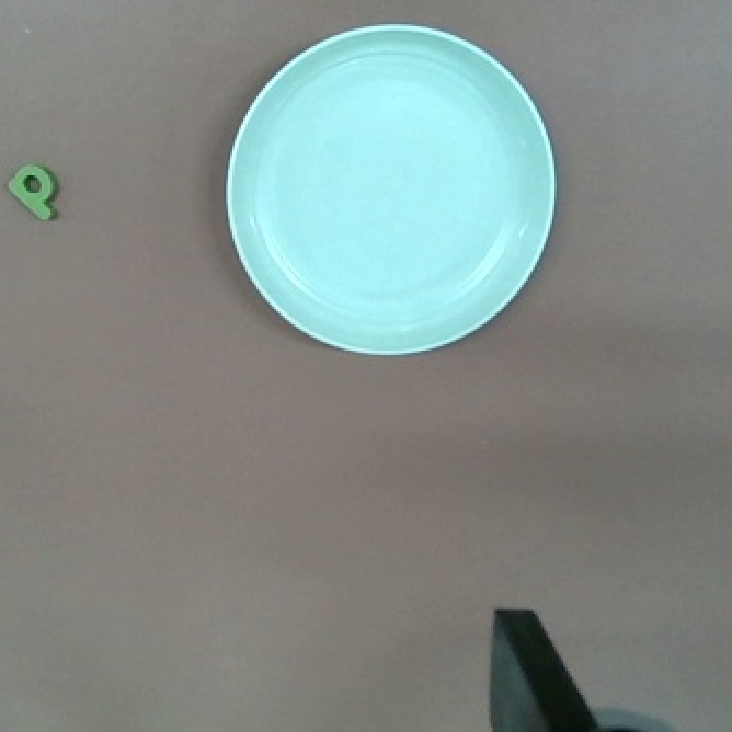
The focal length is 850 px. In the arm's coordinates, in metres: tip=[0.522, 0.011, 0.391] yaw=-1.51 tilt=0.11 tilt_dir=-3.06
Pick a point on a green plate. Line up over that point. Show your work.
Green plate: pixel (391, 189)
Going straight down, the gripper lands at: (280, 280)
Gap right in the picture ≈ 0.070 m
Gap up in the picture ≈ 0.056 m
Picture right, in the arm's axes = (cos(yaw), sin(yaw)) = (cos(-1.51), sin(-1.51)) = (0.061, -0.998)
Picture up, in the arm's axes = (-sin(yaw), cos(yaw)) = (0.998, 0.061)
Move = gap right × picture right + gap up × picture up = 0.070 × (0.061, -0.998) + 0.056 × (0.998, 0.061) = (0.060, -0.066) m
New position = tip + move = (0.522, 0.011) + (0.060, -0.066) = (0.582, -0.055) m
Length of the move = √(0.060² + (-0.066)²) = 0.089 m
Lined up to begin with (within 0.02 m)? 0.089 ≥ 0.02, so no
